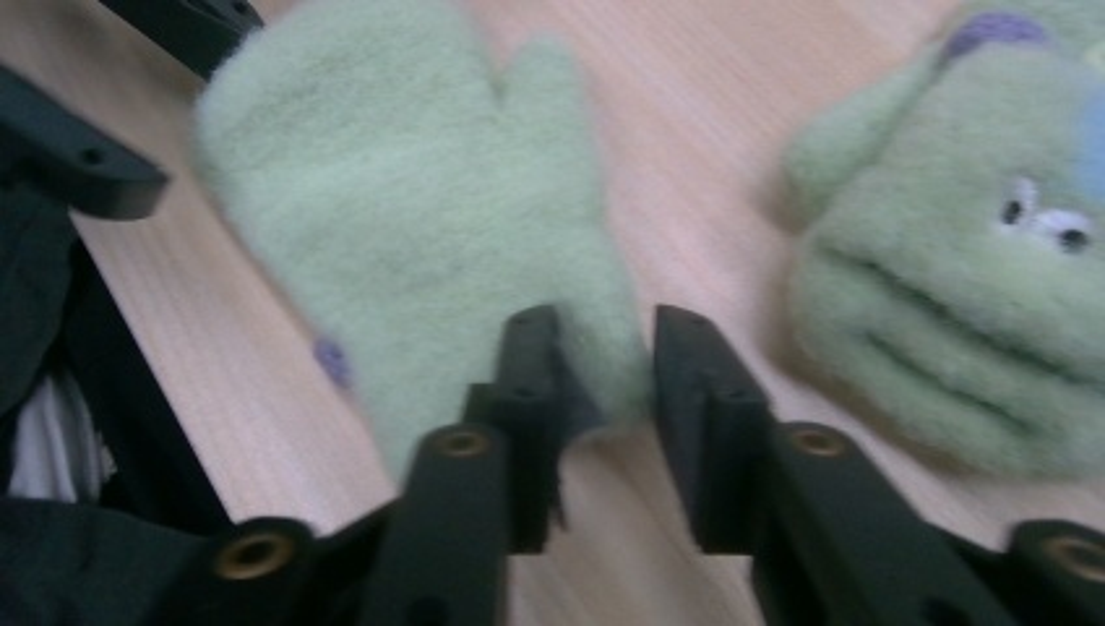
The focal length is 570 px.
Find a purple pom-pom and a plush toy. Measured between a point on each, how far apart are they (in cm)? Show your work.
Purple pom-pom: at (996, 27), depth ≈ 11.0 cm
Plush toy: at (944, 170), depth ≈ 9.8 cm
Offset across the image ≈ 3.6 cm
Depth offset = 11.0 - 9.8 = 1.2 cm
Distance = √(offset across the image² + depth offset²) = √(3.6² + 1.2²) = 3.8 cm
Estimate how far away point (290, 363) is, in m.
0.13
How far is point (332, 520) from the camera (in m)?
0.12
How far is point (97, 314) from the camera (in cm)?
21.9
